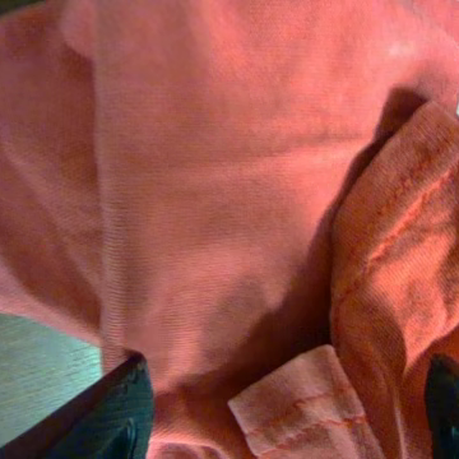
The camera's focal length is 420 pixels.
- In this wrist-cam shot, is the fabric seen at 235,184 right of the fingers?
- nope
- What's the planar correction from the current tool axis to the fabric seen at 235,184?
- left by 0.011 m, up by 0.042 m
